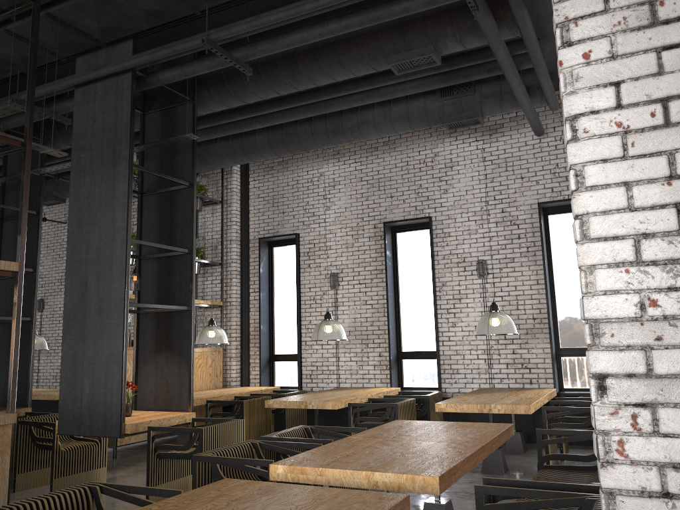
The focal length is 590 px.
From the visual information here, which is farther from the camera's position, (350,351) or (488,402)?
(350,351)

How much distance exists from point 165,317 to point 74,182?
174 cm

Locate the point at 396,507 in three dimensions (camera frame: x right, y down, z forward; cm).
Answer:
(23, 110, 245)

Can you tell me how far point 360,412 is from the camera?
30.4ft

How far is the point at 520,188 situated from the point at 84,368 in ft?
20.6

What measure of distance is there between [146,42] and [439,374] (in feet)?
19.8

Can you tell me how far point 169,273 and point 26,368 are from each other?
256 cm

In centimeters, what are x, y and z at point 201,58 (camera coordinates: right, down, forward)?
(-139, -185, 593)

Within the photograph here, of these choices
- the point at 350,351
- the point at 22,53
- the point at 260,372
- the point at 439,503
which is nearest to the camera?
the point at 439,503

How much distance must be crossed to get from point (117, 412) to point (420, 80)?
4991mm

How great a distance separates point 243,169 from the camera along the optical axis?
11.0 meters

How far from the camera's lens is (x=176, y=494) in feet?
9.67

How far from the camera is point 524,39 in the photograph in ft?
18.7

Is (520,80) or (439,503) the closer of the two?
(439,503)

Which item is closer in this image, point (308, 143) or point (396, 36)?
point (396, 36)

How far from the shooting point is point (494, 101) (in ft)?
24.3

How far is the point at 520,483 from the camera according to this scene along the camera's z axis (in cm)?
295

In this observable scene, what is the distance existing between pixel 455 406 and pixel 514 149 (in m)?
4.25

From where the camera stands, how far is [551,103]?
7262 millimetres

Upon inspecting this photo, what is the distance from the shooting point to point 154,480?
542 cm

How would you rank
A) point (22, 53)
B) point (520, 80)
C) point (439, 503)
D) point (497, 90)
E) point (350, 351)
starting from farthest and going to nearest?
point (350, 351)
point (497, 90)
point (520, 80)
point (22, 53)
point (439, 503)

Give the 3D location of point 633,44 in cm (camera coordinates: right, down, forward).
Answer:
(77, -52, 155)

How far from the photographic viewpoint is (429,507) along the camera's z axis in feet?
14.2
